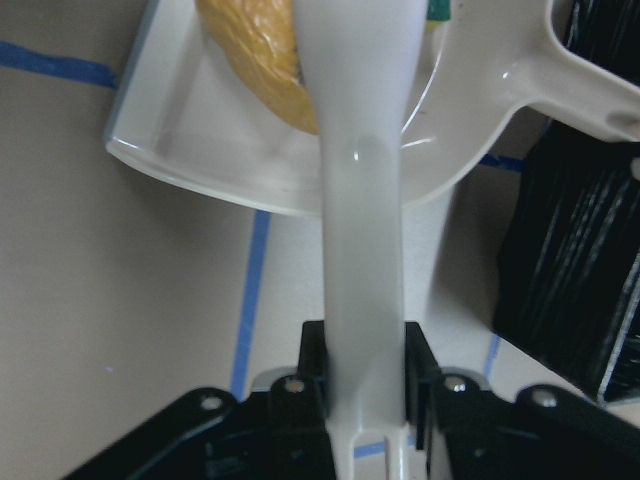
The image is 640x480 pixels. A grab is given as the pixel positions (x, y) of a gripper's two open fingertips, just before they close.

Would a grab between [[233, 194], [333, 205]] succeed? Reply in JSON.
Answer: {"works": false, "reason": "blocked"}

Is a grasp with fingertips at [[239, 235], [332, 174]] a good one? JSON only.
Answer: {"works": false, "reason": "blocked"}

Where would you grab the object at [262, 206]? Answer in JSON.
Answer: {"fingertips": [[267, 186], [273, 224]]}

